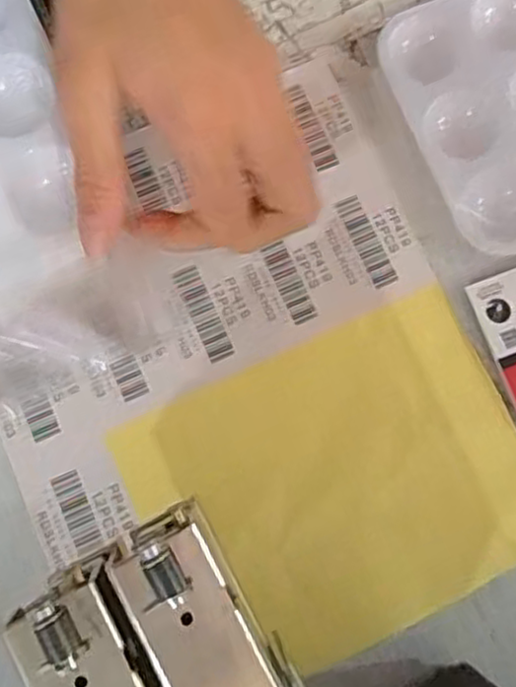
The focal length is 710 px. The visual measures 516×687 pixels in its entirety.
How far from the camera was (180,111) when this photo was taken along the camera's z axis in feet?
0.703

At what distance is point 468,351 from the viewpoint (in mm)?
313

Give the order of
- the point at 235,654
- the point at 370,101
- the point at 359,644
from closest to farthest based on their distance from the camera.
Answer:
the point at 235,654 < the point at 359,644 < the point at 370,101

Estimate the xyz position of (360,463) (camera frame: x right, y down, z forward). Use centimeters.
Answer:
(4.3, 4.9, 30.8)

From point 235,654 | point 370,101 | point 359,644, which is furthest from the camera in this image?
point 370,101

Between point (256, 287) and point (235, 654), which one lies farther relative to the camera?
point (256, 287)

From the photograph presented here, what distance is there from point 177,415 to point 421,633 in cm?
13.3

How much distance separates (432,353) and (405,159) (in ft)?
0.291

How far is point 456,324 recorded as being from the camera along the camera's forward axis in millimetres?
315

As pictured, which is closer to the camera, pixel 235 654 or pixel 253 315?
pixel 235 654

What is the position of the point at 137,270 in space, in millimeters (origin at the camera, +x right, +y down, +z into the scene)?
(-51, -32, 299)

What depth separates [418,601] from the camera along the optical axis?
0.971ft

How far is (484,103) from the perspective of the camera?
31.7cm

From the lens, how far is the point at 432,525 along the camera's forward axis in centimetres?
30.4

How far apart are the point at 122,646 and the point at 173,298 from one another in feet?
0.496

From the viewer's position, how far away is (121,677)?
0.606ft

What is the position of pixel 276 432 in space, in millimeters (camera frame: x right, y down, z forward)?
(8, 36, 308)

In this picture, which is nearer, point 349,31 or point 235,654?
point 235,654

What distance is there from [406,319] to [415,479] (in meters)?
0.068

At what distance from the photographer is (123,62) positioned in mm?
213

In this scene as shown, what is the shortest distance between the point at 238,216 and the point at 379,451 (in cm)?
12.7

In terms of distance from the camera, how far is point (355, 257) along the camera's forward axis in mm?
317

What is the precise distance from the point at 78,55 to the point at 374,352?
0.173m
